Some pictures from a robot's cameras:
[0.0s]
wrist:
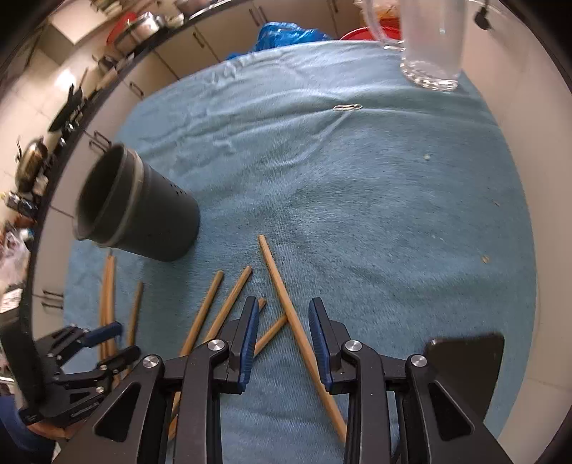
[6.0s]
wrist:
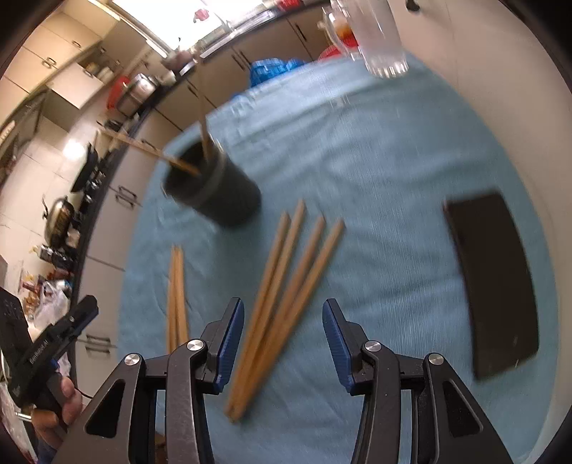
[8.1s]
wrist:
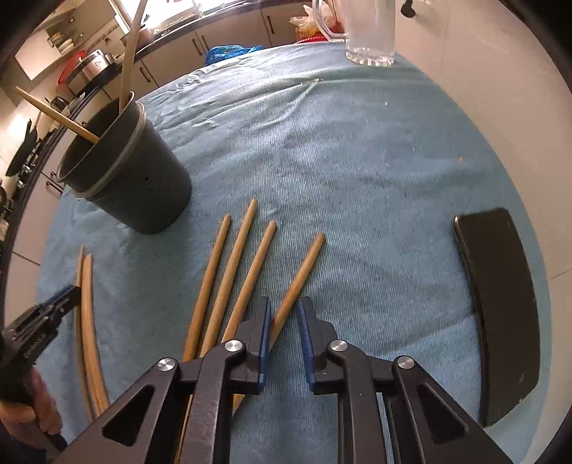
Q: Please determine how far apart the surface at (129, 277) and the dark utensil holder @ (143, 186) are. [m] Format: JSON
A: {"estimate_m": 0.09}
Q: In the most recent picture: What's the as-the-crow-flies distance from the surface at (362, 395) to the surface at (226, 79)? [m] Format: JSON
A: {"estimate_m": 0.39}
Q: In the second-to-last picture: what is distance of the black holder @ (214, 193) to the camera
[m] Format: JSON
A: {"estimate_m": 0.21}
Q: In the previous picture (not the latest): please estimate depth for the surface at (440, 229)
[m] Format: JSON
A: {"estimate_m": 0.16}
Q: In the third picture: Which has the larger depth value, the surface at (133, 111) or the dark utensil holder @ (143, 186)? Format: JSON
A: {"estimate": "dark utensil holder @ (143, 186)"}
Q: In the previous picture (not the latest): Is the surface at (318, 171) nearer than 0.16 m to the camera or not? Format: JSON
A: {"estimate": false}
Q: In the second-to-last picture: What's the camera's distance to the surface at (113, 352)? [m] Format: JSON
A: {"estimate_m": 0.71}
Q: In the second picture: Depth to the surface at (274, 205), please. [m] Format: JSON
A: {"estimate_m": 0.26}
